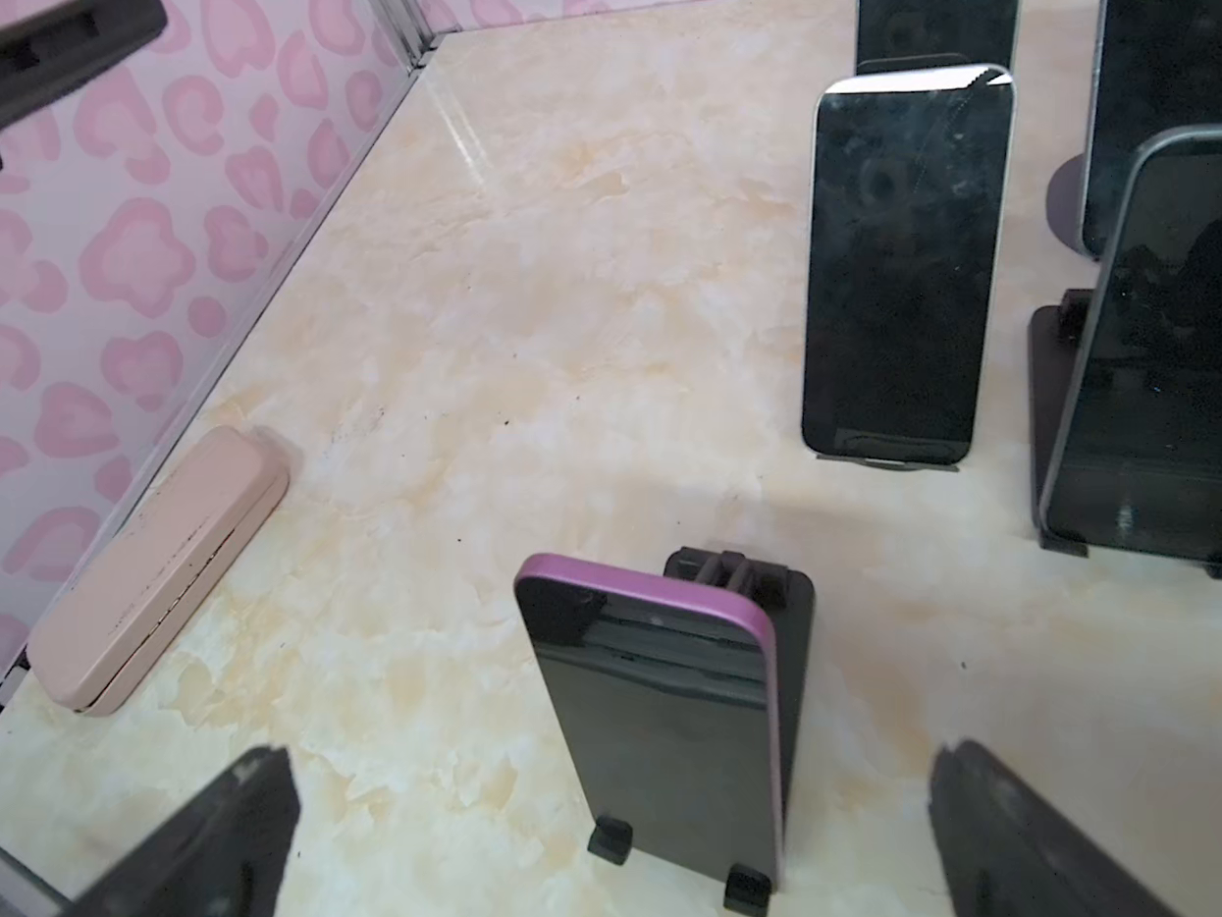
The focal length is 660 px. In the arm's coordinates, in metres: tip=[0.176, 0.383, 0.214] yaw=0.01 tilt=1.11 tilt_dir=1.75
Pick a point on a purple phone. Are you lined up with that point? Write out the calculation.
Purple phone: at (655, 652)
Spot straight below the gripper: (757, 851)
Offset right in the picture ≈ -0.009 m
Offset up in the picture ≈ 0.037 m
Picture right, in the arm's axes = (cos(yaw), sin(yaw)) = (cos(0.01), sin(0.01)) = (1.000, 0.010)
Picture up, in the arm's axes = (-sin(yaw), cos(yaw)) = (-0.010, 1.000)
Move = offset right * picture right + offset up * picture up = -0.009 * (1.000, 0.010) + 0.037 * (-0.010, 1.000) = (-0.009, 0.037) m
Target = tip + move = (0.176, 0.383) + (-0.009, 0.037) = (0.167, 0.420) m
Length of the move = sqrt((-0.009)^2 + 0.037^2) = 0.038 m
Lined up (within 0.02 m)? 0.038 >= 0.02, so no
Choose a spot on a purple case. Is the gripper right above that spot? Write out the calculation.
Purple case: at (701, 598)
Spot straight below the gripper: (757, 851)
Offset right in the picture ≈ 0.007 m (measured parallel to the ground, though from here the point appears left of the landing spot)
Offset up in the picture ≈ 0.043 m
Picture right, in the arm's axes = (cos(yaw), sin(yaw)) = (cos(0.01), sin(0.01)) = (1.000, 0.010)
Picture up, in the arm's axes = (-sin(yaw), cos(yaw)) = (-0.010, 1.000)
Move = offset right * picture right + offset up * picture up = 0.007 * (1.000, 0.010) + 0.043 * (-0.010, 1.000) = (0.007, 0.043) m
Target = tip + move = (0.176, 0.383) + (0.007, 0.043) = (0.183, 0.426) m
Length of the move = sqrt(0.007^2 + 0.043^2) = 0.044 m
Lined up (within 0.02 m)? 0.044 >= 0.02, so no
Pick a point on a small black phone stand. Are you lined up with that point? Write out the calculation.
Small black phone stand: at (1054, 333)
Spot straight below the gripper: (757, 851)
Offset right in the picture ≈ 0.166 m
Offset up in the picture ≈ 0.197 m
Picture right, in the arm's axes = (cos(yaw), sin(yaw)) = (cos(0.01), sin(0.01)) = (1.000, 0.010)
Picture up, in the arm's axes = (-sin(yaw), cos(yaw)) = (-0.010, 1.000)
Move = offset right * picture right + offset up * picture up = 0.166 * (1.000, 0.010) + 0.197 * (-0.010, 1.000) = (0.164, 0.199) m
Target = tip + move = (0.176, 0.383) + (0.164, 0.199) = (0.340, 0.582) m
Length of the move = sqrt(0.164^2 + 0.199^2) = 0.258 m
Lined up (within 0.02 m)? 0.258 >= 0.02, so no
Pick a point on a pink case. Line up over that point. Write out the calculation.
Pink case: at (112, 622)
Spot straight below the gripper: (757, 851)
Offset right in the picture ≈ -0.353 m
Offset up in the picture ≈ 0.114 m
Picture right, in the arm's axes = (cos(yaw), sin(yaw)) = (cos(0.01), sin(0.01)) = (1.000, 0.010)
Picture up, in the arm's axes = (-sin(yaw), cos(yaw)) = (-0.010, 1.000)
Move = offset right * picture right + offset up * picture up = -0.353 * (1.000, 0.010) + 0.114 * (-0.010, 1.000) = (-0.354, 0.110) m
Target = tip + move = (0.176, 0.383) + (-0.354, 0.110) = (-0.178, 0.493) m
Length of the move = sqrt((-0.354)^2 + 0.110^2) = 0.371 m
Lined up to begin with (within 0.02 m)? 0.371 >= 0.02, so no
